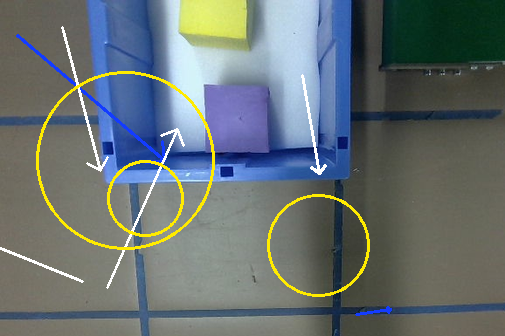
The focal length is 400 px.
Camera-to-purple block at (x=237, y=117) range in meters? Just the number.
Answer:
0.391
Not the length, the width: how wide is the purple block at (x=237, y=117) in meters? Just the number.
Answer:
0.060
